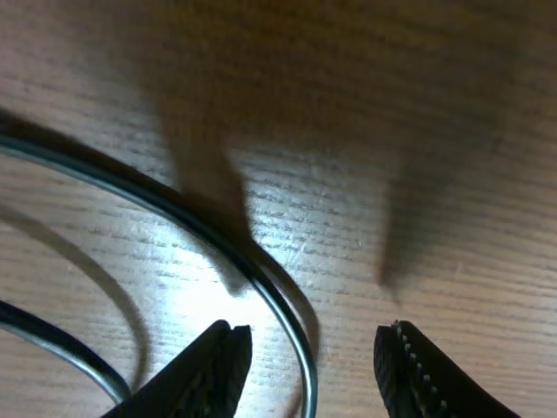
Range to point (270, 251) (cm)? Estimated at 9.8 centimeters.
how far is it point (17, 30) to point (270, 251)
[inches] 2.6 inches or so.
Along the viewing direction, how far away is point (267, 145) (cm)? Estimated at 8.3 centimeters.
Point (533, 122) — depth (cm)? Its depth is about 8.1 centimeters.
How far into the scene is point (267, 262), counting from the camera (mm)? Point (267, 262) sits about 100 millimeters away.
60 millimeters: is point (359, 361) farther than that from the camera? Yes
